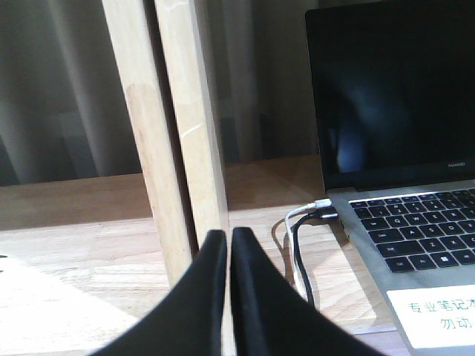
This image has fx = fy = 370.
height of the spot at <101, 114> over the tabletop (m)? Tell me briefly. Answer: Measured up from the tabletop, the spot at <101, 114> is at 0.080m.
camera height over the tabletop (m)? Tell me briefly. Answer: The lens's height over the tabletop is 0.230m.
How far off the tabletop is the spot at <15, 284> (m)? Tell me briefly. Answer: The spot at <15, 284> is 0.000m above the tabletop.
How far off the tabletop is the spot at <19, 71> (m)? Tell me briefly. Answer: Relative to the tabletop, the height of the spot at <19, 71> is 0.161m.
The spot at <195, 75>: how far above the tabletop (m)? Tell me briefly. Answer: Measured up from the tabletop, the spot at <195, 75> is at 0.194m.
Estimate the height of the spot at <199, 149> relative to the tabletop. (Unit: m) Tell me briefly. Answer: Measured up from the tabletop, the spot at <199, 149> is at 0.150m.
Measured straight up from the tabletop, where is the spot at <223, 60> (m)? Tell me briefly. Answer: Measured up from the tabletop, the spot at <223, 60> is at 0.144m.
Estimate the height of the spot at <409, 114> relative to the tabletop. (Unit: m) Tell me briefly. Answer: Measured up from the tabletop, the spot at <409, 114> is at 0.084m.
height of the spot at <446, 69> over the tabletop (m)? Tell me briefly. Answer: Relative to the tabletop, the height of the spot at <446, 69> is 0.125m.
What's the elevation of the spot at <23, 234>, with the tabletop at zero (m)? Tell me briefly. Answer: The spot at <23, 234> is 0.000m above the tabletop.
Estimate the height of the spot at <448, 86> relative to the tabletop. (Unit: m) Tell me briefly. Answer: The spot at <448, 86> is 0.108m above the tabletop.
